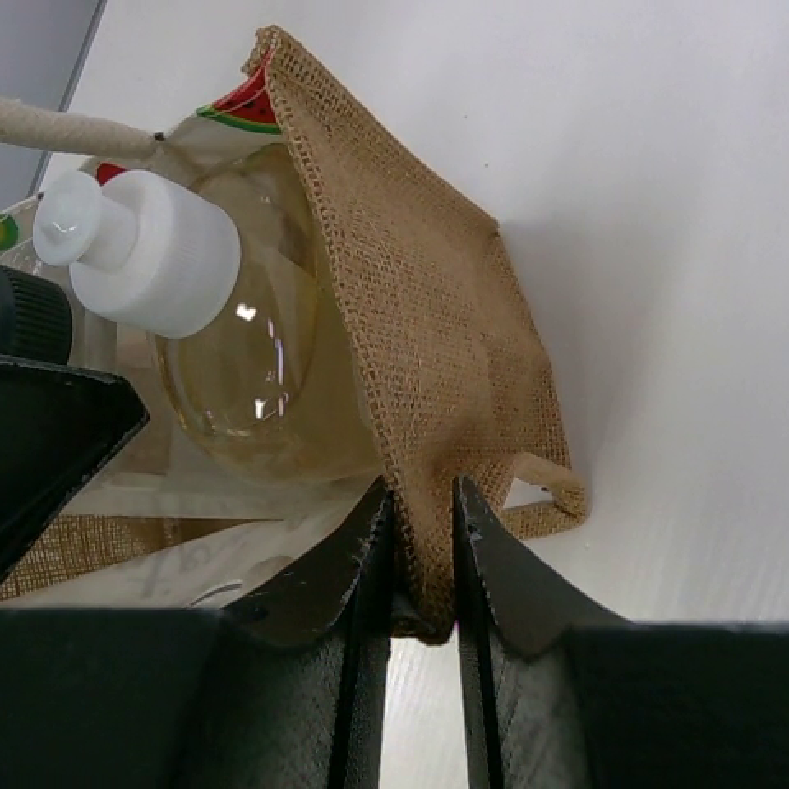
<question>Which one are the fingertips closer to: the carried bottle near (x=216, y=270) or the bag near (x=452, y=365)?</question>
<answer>bag</answer>
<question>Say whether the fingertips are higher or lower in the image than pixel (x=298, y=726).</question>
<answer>higher</answer>
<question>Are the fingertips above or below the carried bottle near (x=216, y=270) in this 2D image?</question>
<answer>below</answer>
